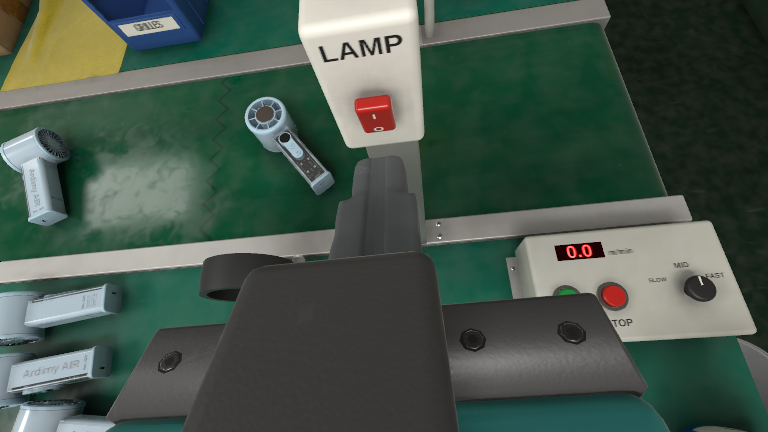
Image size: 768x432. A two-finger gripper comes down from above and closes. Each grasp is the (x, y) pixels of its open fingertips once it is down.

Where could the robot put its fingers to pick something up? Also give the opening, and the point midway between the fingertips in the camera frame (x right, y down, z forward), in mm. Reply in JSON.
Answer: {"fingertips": [[278, 160], [305, 135]], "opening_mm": 55, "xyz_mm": [-137, -102, 530]}

